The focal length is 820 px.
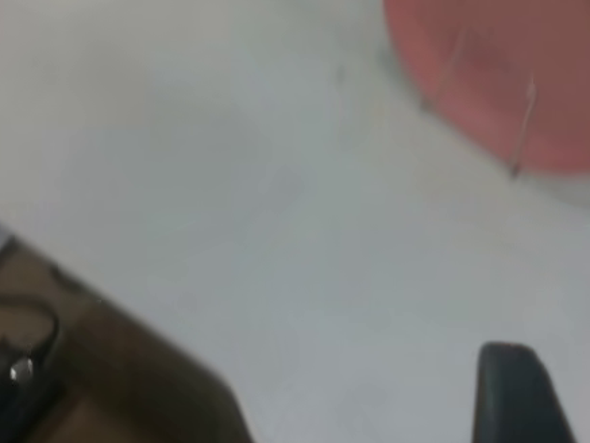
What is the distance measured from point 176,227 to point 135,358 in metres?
0.968

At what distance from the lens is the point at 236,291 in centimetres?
56.1

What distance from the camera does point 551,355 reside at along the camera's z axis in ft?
1.774

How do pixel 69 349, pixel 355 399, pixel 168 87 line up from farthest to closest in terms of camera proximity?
pixel 69 349, pixel 168 87, pixel 355 399

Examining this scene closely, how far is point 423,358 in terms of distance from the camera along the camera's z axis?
1.772ft

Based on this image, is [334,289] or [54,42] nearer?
[334,289]

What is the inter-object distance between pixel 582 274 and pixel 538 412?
0.492m

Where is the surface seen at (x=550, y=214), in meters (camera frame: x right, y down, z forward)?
(0.182, -0.005, 0.583)

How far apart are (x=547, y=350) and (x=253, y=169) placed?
0.784ft

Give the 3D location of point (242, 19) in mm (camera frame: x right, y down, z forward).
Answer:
(-42, -162, 656)

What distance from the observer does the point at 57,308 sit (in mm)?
1546

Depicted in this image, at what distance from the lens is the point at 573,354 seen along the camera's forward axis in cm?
54.1

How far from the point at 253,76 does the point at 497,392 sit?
0.547 m

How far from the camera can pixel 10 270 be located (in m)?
1.581

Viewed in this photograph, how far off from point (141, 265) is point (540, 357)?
275mm

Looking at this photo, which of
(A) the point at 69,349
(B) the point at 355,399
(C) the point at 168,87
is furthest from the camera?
(A) the point at 69,349

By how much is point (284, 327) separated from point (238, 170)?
0.405 feet

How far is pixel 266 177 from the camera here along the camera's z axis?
1.958 feet

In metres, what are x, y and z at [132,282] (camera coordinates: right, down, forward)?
(-0.110, 0.042, 0.564)

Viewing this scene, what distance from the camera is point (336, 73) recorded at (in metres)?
0.634

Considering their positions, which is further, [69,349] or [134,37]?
[69,349]

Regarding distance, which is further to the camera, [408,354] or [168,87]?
[168,87]

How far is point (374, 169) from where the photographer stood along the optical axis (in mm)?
599
